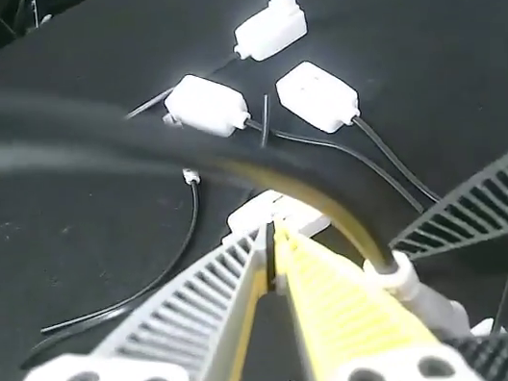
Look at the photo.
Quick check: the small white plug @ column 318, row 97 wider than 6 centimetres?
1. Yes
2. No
2

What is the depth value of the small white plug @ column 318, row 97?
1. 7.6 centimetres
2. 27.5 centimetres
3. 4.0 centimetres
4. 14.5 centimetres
2

